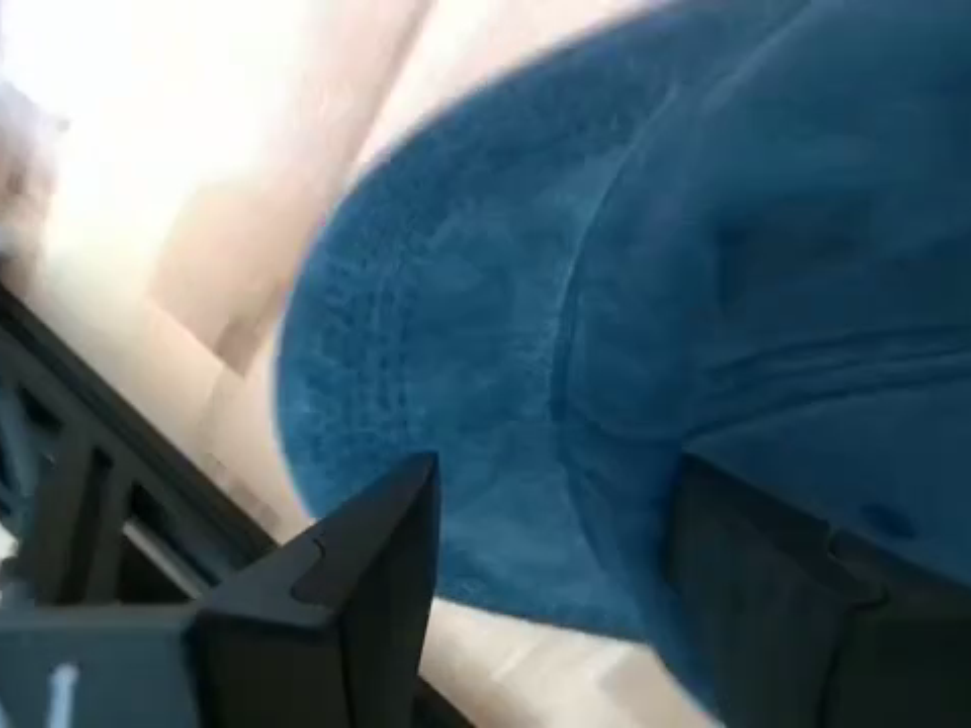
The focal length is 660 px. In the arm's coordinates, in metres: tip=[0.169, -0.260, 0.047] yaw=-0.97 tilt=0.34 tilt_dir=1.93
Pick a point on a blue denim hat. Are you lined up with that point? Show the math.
Blue denim hat: at (745, 249)
Spot straight below the gripper: (578, 443)
Gap right in the image ≈ 0.027 m
Gap up in the image ≈ 0.037 m
Image right, in the arm's axes = (cos(yaw), sin(yaw)) = (cos(-0.97), sin(-0.97)) = (0.565, -0.825)
Image up, in the arm's axes = (-sin(yaw), cos(yaw)) = (0.825, 0.565)
Move = gap right × image right + gap up × image up = 0.027 × (0.565, -0.825) + 0.037 × (0.825, 0.565) = (0.046, -0.001) m
Goal = tip + move = (0.169, -0.260) + (0.046, -0.001) = (0.215, -0.261) m
Length of the move = √(0.046² + (-0.001)²) = 0.046 m
Lined up (within 0.02 m)? 0.046 ≥ 0.02, so no
